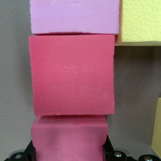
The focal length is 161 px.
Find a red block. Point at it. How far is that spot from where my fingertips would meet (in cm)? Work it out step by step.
Where the fingertips would meet: pixel (71, 139), depth ≈ 16.4 cm
Red block: pixel (69, 150), depth ≈ 12.9 cm
Ahead = object depth - fingertip depth = 12.9 - 16.4 = -3.5 cm
Right of the fingertips ≈ 0.1 cm
Down from the fingertips ≈ -0.3 cm
Straight-line distance = √(ahead² + right² + down²) = √((-3.5)² + 0.1² + (-0.3)²) = 3.5 cm
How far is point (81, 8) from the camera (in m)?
0.108
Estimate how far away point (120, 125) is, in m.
0.190
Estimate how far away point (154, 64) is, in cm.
17.9
